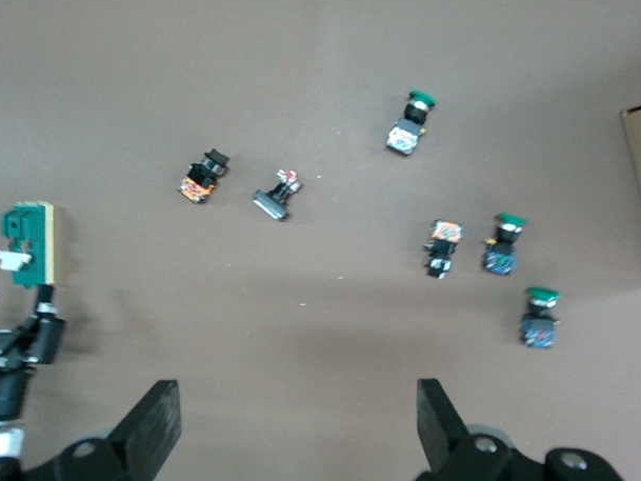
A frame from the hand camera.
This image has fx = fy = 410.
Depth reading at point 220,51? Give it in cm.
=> Close to 57.4 centimeters.
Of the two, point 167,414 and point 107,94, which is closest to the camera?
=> The closer one is point 167,414.
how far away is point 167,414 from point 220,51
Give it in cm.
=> It comes to 55.0 centimeters.
